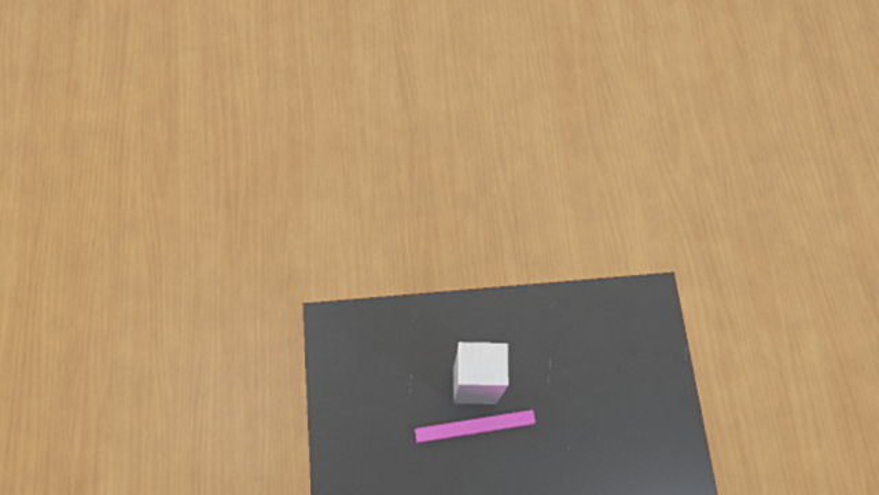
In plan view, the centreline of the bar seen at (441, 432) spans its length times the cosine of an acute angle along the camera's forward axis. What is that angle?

76°

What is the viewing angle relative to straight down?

19°

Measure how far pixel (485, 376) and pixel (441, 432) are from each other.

15.5 cm

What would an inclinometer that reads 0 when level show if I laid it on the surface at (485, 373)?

0°

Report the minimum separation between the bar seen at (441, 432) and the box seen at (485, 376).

1.7 cm

